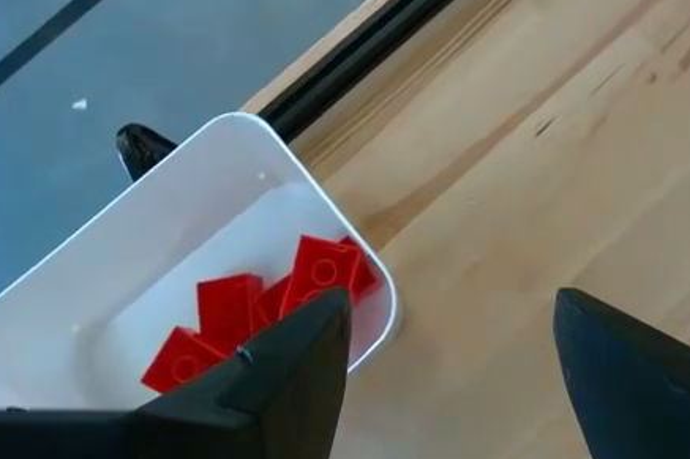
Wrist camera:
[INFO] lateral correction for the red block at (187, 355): Left.
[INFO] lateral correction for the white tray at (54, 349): Left.
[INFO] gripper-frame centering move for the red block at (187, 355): 4.9 in left and 3.7 in down.
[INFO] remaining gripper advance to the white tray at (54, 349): 6.0 in.
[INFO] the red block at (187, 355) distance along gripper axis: 4.8 in.
